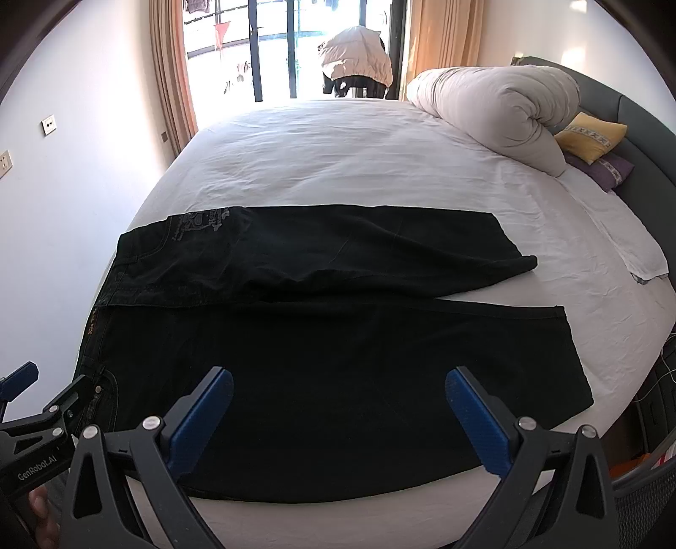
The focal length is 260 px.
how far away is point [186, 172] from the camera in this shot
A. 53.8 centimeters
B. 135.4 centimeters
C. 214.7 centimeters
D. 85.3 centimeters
A.
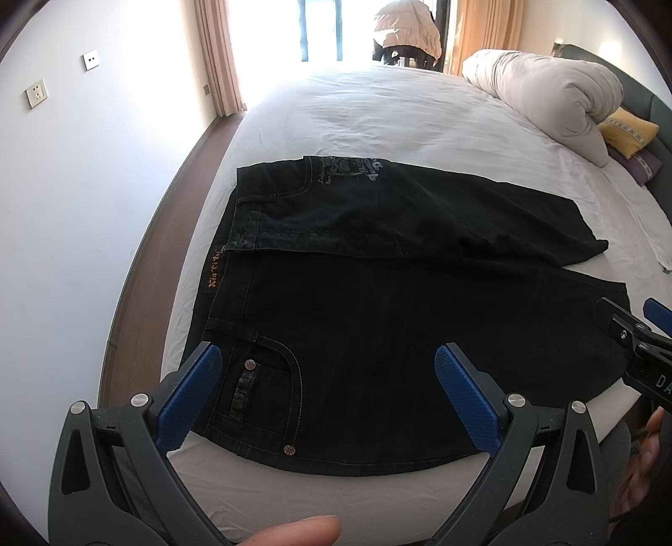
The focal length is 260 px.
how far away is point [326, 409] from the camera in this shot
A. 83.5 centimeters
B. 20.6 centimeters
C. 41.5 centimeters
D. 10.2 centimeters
B.
